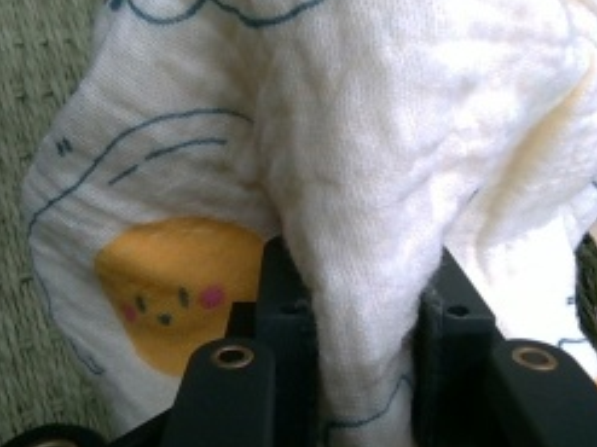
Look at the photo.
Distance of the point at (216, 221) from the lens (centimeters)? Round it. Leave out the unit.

10

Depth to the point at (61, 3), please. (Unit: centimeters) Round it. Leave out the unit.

24

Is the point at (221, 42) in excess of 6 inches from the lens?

no

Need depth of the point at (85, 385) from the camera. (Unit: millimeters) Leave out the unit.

197

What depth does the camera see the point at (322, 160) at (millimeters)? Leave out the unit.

78

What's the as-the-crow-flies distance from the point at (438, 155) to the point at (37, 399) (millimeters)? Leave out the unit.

175

